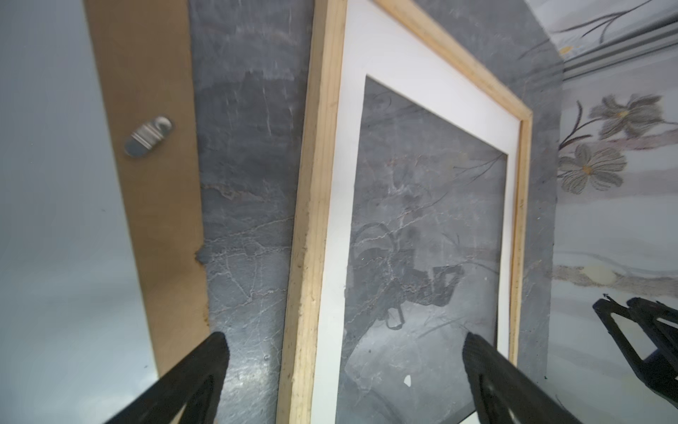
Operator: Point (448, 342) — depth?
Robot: 263 mm
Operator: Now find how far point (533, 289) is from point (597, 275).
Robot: 206 mm
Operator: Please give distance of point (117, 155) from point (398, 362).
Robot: 241 mm
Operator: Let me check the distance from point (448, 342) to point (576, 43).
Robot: 620 mm
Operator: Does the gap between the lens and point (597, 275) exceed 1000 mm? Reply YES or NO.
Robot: NO
